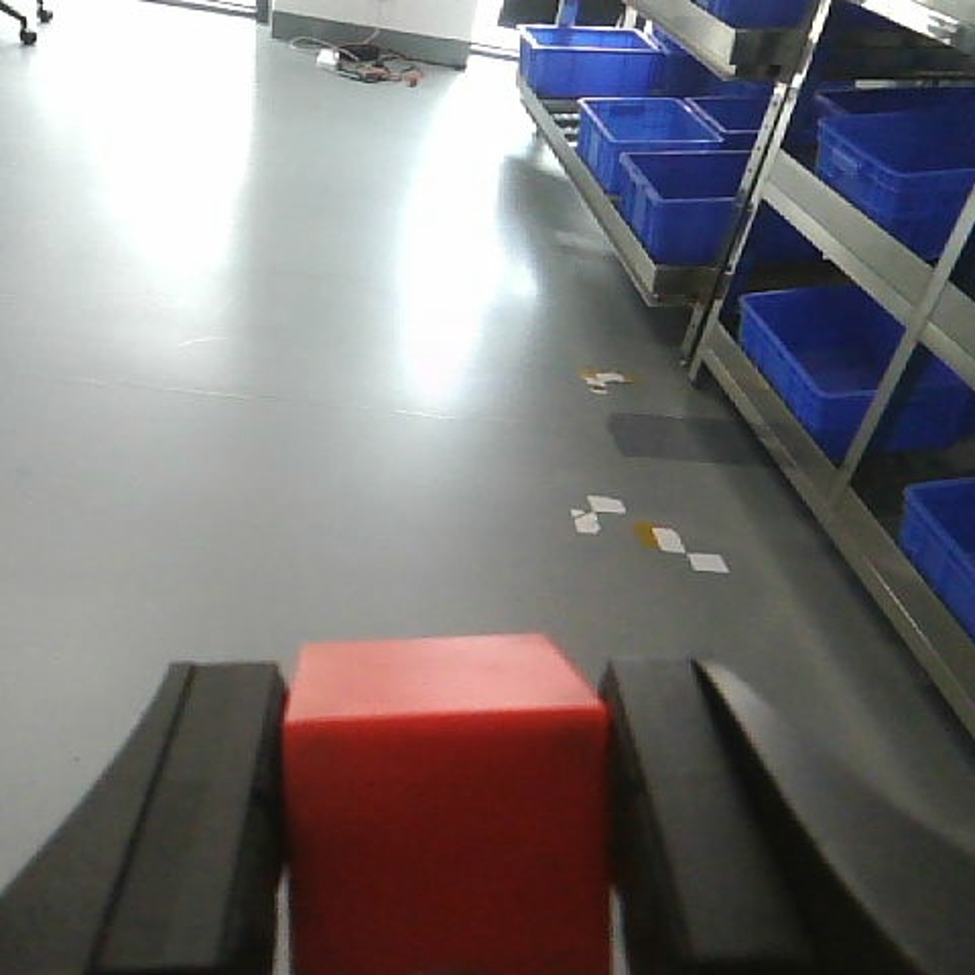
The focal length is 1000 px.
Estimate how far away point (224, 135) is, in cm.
330.0
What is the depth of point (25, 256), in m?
2.35
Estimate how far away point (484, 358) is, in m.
2.34
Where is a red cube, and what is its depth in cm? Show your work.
Pixel: (445, 760)
Edge pixels: (287, 807), (606, 803)
Size in pixels = sqrt((606 - 287)^2 + (807 - 803)^2) = 319 px
Real size: about 3.1 cm
Distance from the camera = focal length * real size / size in pixels = 1000 * 3.1 / 319 = 9.7 cm
